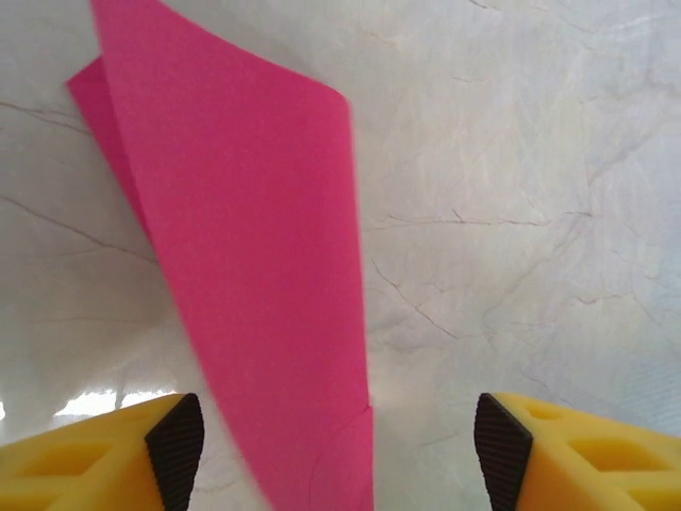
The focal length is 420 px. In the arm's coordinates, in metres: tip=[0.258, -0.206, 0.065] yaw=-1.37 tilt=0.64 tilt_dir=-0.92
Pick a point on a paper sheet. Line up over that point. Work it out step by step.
Paper sheet: pixel (255, 266)
Going straight down, the gripper lands at: (256, 347)
Gap right in the picture ≈ 0.001 m
Gap up in the picture ≈ 0.025 m
Picture right, in the arm's axes = (cos(yaw), sin(yaw)) = (cos(-1.37), sin(-1.37)) = (0.199, -0.980)
Picture up, in the arm's axes = (-sin(yaw), cos(yaw)) = (0.980, 0.199)
Move = gap right · picture right + gap up · picture up = 0.001 · (0.199, -0.980) + 0.025 · (0.980, 0.199) = (0.025, 0.004) m
New position = tip + move = (0.258, -0.206) + (0.025, 0.004) = (0.283, -0.202) m
Distance to move = √(0.025² + 0.004²) = 0.025 m
Lined up already (within 0.02 m)? 0.025 ≥ 0.02, so no
